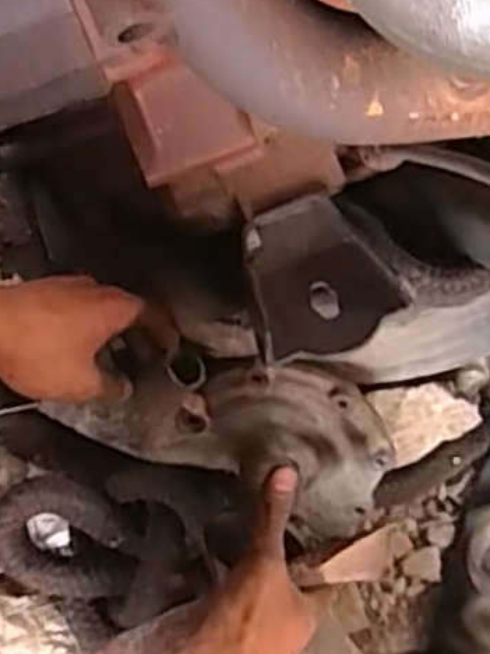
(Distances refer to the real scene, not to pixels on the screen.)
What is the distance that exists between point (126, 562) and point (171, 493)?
56 mm

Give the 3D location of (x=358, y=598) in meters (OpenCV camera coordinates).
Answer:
(0.086, 0.203, 0.735)

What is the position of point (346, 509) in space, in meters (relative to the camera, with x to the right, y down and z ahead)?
(0.073, 0.128, 0.686)

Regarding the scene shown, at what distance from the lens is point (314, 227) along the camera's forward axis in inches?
21.14

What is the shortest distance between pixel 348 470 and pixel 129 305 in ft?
0.68

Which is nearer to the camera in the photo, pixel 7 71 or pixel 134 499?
pixel 7 71

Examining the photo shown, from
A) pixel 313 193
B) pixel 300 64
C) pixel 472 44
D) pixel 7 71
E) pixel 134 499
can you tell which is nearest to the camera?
pixel 472 44

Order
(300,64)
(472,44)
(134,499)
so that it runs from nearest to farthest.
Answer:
1. (472,44)
2. (300,64)
3. (134,499)

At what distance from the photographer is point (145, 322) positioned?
579 millimetres

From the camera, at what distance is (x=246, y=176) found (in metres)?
0.54

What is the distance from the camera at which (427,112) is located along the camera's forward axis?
1.057 feet

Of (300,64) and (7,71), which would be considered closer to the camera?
(300,64)

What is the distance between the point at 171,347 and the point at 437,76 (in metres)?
0.34

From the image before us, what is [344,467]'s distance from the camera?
0.65 meters

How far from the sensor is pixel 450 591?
74.1 cm

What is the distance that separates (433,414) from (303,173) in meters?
0.25

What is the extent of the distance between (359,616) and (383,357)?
0.22 meters

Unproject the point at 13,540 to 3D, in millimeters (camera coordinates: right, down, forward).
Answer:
(-158, 142, 657)

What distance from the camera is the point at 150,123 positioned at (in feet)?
1.65

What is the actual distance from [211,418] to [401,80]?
369mm

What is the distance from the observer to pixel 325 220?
53.7 centimetres

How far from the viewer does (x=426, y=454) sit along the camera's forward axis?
2.335ft

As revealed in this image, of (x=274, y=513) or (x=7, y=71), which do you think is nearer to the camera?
(x=7, y=71)
